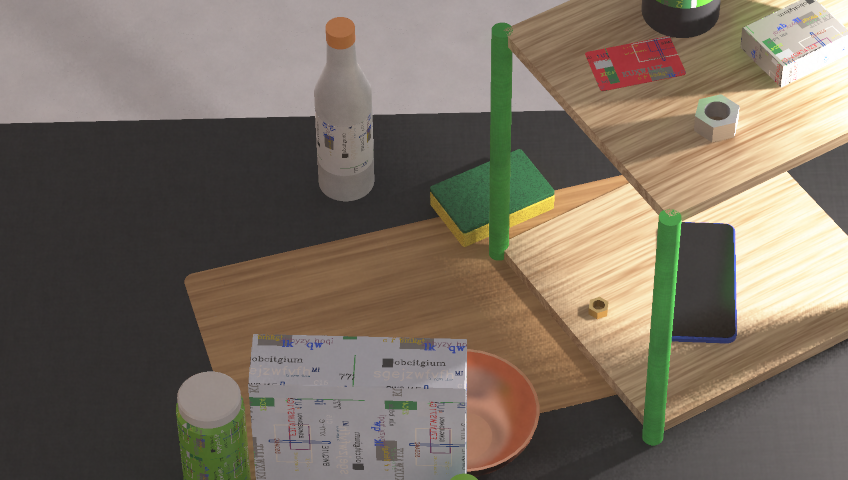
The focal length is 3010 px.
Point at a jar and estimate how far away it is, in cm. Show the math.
Location: (212, 428)
Endpoints: (178, 430), (245, 424)
Size in the image = √((245 − 178)² + (430 − 424)²) = 67 px
True size ≈ 6.4 cm
Depth = focal length × true size ÷ size in the image = 3010 × 6.4 ÷ 67 = 287.5 cm
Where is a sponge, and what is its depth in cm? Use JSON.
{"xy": [472, 198], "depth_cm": 318.3}
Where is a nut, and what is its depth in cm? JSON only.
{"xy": [598, 303], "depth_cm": 309.8}
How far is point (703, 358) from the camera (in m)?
3.055
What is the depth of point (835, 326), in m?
3.081
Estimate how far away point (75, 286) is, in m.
3.145
